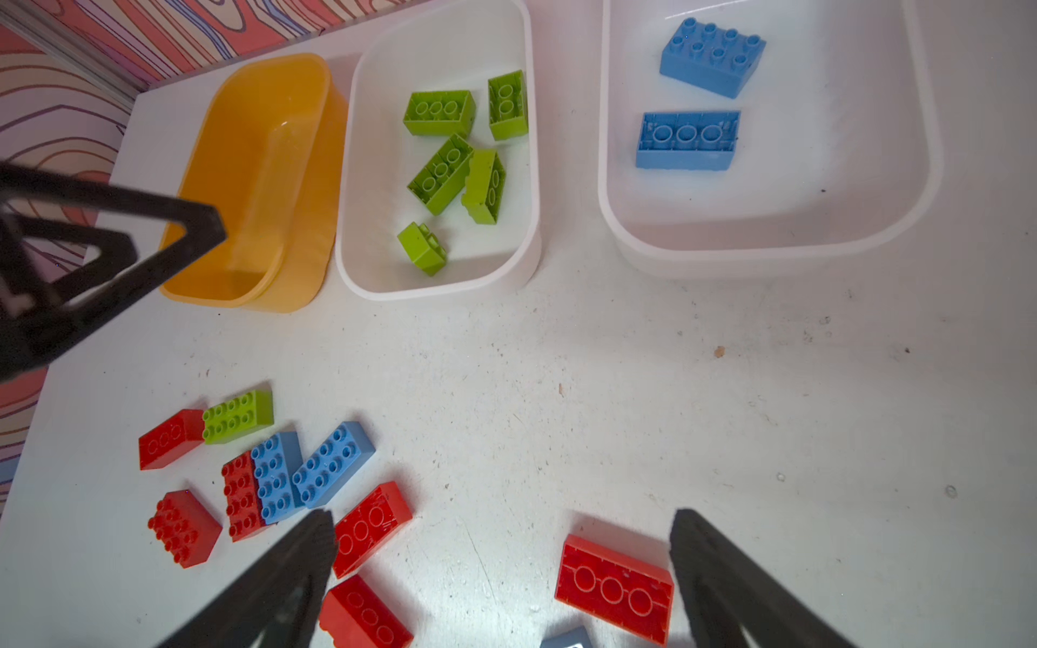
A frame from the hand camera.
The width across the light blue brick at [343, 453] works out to 0.034m.
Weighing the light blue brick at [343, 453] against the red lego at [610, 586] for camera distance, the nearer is the red lego.
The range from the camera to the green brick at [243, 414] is 0.334m.
